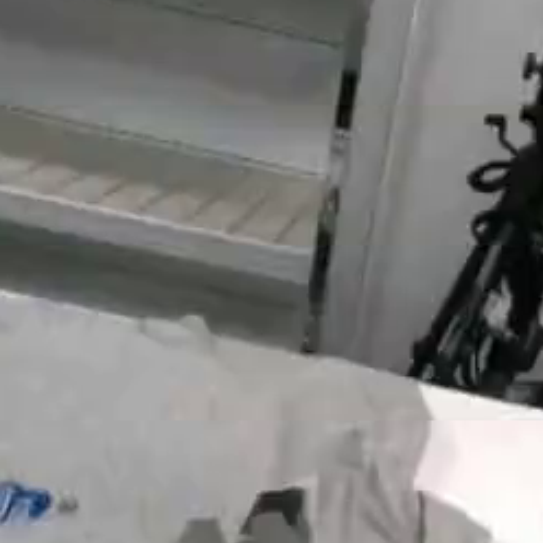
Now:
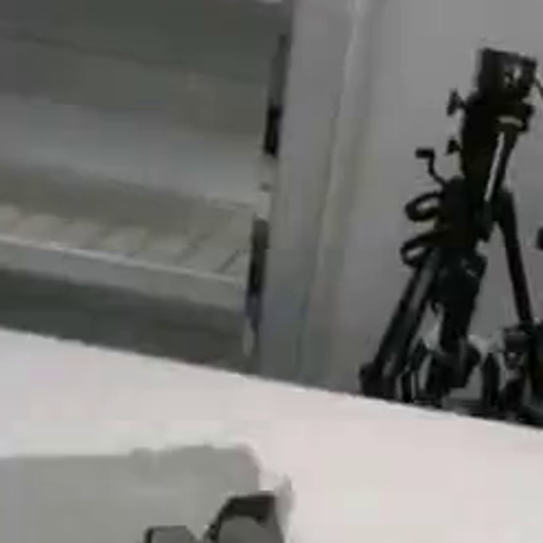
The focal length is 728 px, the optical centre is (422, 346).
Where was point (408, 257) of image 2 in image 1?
[478, 231]
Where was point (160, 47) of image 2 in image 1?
[218, 0]
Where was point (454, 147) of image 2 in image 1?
[526, 115]
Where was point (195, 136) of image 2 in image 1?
[251, 96]
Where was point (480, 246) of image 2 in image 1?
out of view
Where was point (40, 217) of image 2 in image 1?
[93, 178]
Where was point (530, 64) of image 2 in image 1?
out of view
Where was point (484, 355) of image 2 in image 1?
out of view
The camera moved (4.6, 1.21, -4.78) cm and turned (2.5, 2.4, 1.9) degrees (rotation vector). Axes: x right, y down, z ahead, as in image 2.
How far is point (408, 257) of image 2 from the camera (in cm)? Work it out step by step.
Same point in image 1: (478, 231)
Lens distortion: small
Corrected for the turn = (478, 231) rotated by (-2.5, -2.4, -1.9) degrees = (444, 262)
Disparity in x = 444 − 408 = 36 px
Pixels from centre = 444 − 422 = 22 px
Depth = (focal length × move right − pixels from centre × move ahead) ÷ disparity = (728 × 4.6 − 22 × (-4.78)) ÷ 36 = (3348.8 − (-105.16)) ÷ 36 = 3453.96 ÷ 36 = 95.9 cm
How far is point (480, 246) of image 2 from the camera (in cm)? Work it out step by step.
Same point in image 1: out of view, so can't triangulate
Estimated depth ≈ 90.7 cm
